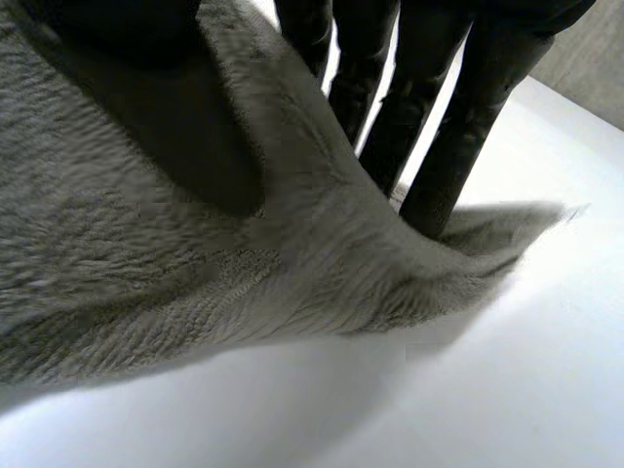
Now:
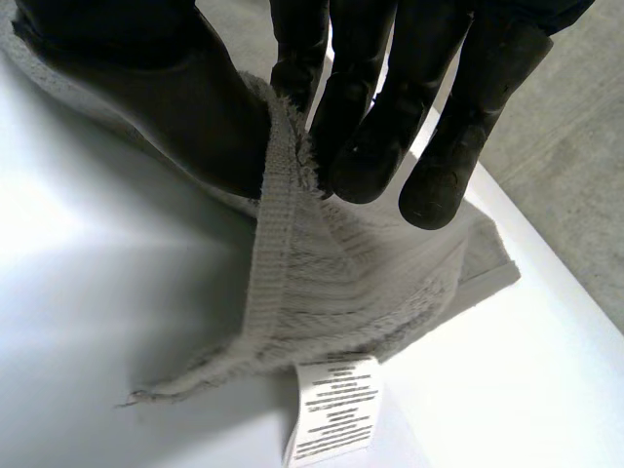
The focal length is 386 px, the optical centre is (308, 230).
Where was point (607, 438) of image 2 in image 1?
out of view
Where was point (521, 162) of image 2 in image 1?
[573, 50]
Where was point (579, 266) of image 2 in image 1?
out of view
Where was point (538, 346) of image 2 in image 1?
out of view
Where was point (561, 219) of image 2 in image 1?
out of view
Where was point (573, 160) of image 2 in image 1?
out of view
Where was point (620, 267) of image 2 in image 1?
out of view
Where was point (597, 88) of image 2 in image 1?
out of view
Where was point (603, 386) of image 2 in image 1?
out of view
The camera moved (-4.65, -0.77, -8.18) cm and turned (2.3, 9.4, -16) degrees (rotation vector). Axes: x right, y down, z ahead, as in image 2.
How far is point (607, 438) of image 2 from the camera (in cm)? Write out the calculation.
Match in image 1: out of view, so can't triangulate
Estimated depth ≈ 32.3 cm
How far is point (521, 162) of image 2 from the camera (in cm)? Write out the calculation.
Match in image 1: (573, 50)
Lens distortion: small
With the camera's turn undone = (573, 50) rotated by (-2.3, -9.4, 16) degrees = (518, 147)
Parallax in y = 147 − 162 = -15 px
Pixels from centre = 147 − 230 = -83 px
Depth = (focal length × move down − pixels from centre × move ahead) ÷ parallax = (386 × (-0.77) − (-83) × (-8.18)) ÷ (-15) = (-297.22 − 678.94) ÷ (-15) = -976.16 ÷ (-15) = 65.1 cm
